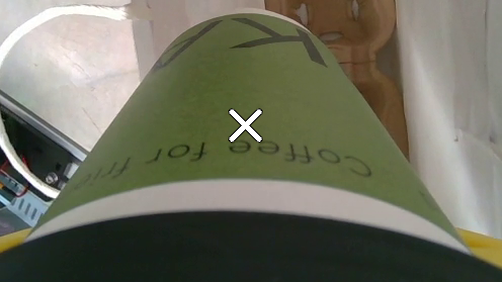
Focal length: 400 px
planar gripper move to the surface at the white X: Right 1 millimeter, up 36 millimeters
